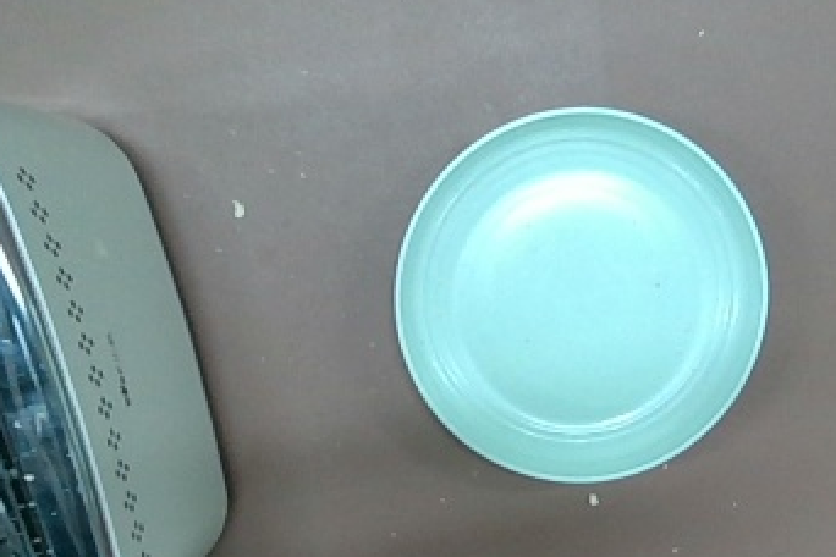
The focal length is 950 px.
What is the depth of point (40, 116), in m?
0.414
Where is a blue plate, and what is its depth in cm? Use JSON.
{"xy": [583, 262], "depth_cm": 51.7}
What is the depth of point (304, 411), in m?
0.530
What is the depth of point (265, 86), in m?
0.496
